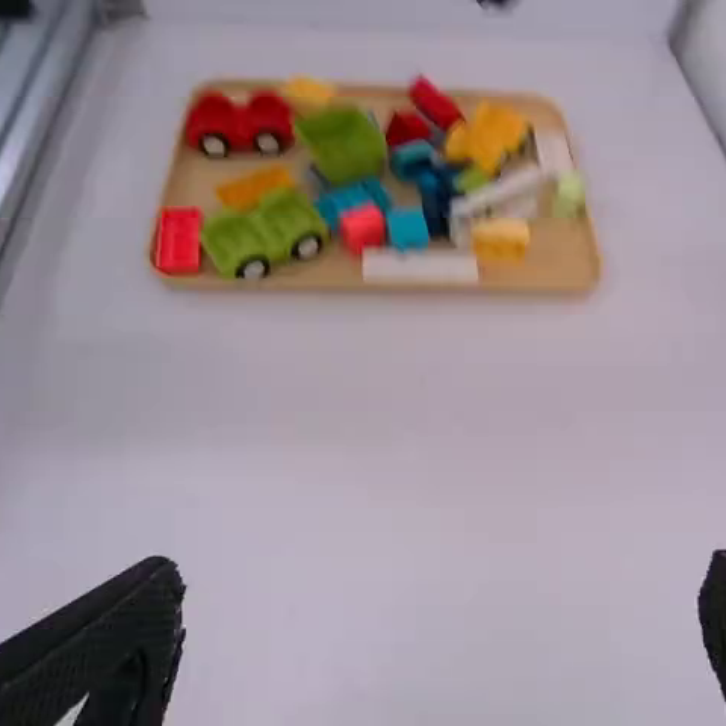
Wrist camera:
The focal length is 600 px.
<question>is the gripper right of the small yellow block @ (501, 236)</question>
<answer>No</answer>
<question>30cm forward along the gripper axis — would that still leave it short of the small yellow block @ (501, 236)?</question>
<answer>Yes</answer>
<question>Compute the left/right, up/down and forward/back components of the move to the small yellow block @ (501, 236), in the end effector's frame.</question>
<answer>Right: 4.6cm / down: 4.3cm / forward: 42.1cm</answer>
